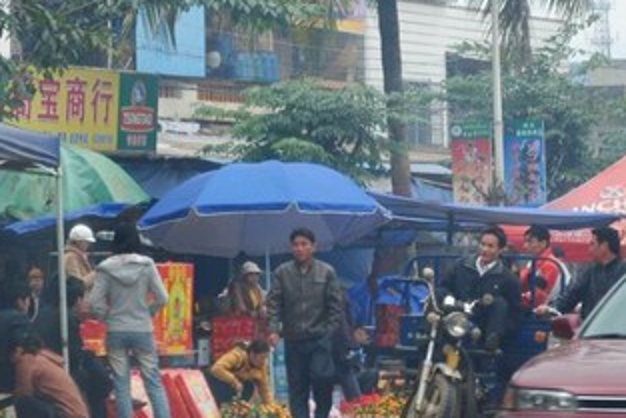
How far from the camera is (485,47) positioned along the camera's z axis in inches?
1751

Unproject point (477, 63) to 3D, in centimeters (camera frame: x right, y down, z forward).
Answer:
(411, -366, 4988)

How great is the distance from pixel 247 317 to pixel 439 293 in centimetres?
366

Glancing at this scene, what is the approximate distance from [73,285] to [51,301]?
386 mm

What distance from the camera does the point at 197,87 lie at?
4217cm

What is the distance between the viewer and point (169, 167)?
29.0m

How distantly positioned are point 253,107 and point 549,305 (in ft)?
51.7

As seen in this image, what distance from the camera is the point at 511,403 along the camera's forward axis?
11.2m

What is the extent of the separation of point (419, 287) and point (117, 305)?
707 cm

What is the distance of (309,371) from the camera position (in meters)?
16.8

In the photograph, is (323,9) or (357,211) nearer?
(357,211)

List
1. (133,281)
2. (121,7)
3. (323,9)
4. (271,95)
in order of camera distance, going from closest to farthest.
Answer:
(133,281) → (121,7) → (323,9) → (271,95)

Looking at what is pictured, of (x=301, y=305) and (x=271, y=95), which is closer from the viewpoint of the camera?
(x=301, y=305)

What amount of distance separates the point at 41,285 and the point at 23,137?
576cm

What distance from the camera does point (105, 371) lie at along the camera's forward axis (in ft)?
56.6

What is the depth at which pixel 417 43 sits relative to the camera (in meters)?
50.5

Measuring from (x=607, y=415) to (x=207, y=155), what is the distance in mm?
24582

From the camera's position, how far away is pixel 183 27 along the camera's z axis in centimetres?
4138

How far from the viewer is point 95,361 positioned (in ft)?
56.5

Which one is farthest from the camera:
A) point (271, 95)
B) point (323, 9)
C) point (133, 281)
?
point (271, 95)

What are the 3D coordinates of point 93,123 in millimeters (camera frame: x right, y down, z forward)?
(-3340, -1303, 30013)

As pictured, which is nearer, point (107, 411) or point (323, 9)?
point (107, 411)

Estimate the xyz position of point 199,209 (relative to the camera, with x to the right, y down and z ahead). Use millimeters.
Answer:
(-1154, 1, 20098)
